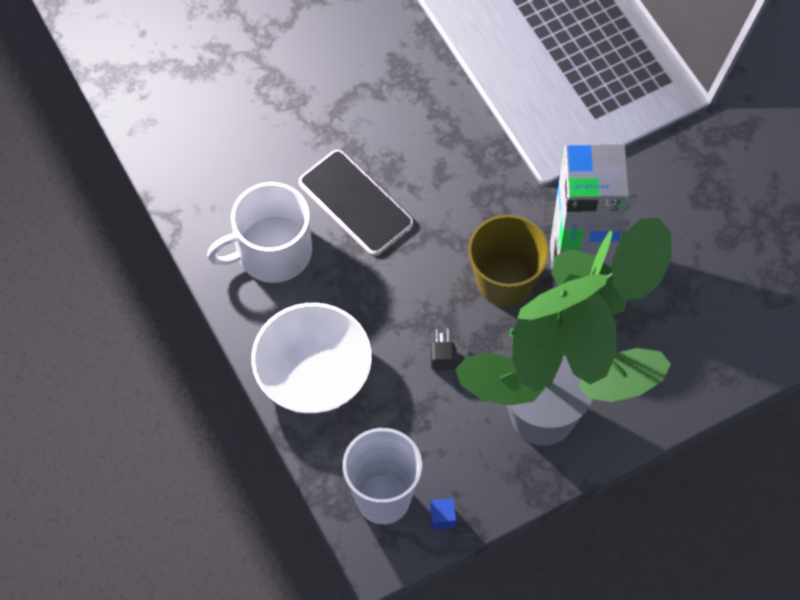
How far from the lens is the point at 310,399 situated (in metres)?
2.127

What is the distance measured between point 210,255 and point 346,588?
30.49 inches

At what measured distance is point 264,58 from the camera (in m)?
2.335

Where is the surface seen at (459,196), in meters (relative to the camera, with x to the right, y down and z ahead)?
(0.072, -0.125, 2.248)

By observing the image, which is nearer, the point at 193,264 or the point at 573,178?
the point at 573,178

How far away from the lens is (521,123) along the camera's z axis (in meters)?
2.278

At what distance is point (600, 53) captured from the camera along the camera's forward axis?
2.322m

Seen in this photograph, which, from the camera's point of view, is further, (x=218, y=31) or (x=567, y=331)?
(x=218, y=31)

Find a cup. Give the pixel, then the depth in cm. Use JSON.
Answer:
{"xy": [507, 258], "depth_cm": 220.5}

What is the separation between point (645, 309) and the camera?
218.1 centimetres

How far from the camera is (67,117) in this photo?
3101mm

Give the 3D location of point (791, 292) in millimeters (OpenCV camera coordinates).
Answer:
(460, -9, 2190)

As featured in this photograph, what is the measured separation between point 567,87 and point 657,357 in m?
0.582

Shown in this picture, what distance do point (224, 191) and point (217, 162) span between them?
0.042 meters

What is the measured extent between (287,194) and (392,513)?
1.327 feet

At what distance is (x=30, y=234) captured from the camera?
118.32 inches

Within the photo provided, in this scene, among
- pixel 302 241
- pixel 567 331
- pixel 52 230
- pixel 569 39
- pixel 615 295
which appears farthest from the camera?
pixel 52 230

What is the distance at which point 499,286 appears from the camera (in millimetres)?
2109

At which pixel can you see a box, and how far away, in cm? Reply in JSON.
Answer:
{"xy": [590, 200], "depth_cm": 199.2}
